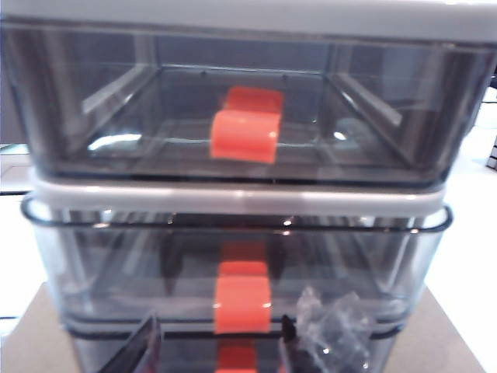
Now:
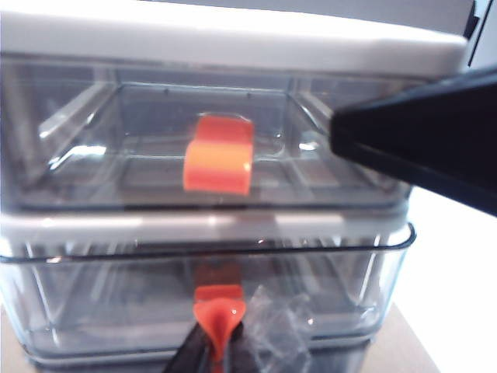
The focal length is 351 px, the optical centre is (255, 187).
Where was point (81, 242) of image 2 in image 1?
[124, 208]
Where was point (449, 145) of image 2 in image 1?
moved
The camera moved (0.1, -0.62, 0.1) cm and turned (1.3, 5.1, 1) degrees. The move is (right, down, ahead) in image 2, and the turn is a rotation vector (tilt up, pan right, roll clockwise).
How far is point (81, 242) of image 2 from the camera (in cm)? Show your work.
Match in image 1: (124, 208)
Lens distortion: small
Corrected for the turn = (124, 208) rotated by (-1.3, -5.1, -1) degrees = (87, 220)
Parallax in y = 220 − 242 = -22 px
Pixels from centre = 220 − 187 = 33 px
Depth = (focal length × move down − pixels from centre × move ahead) / parallax = (351 × (-0.62) − 33 × 0.1) / (-22) = (-217.62 − 3.3) / (-22) = -220.92 / (-22) = 10.0 cm
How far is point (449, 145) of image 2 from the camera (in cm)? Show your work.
Match in image 1: it moved, so can't triangulate
Estimated depth ≈ 8.2 cm
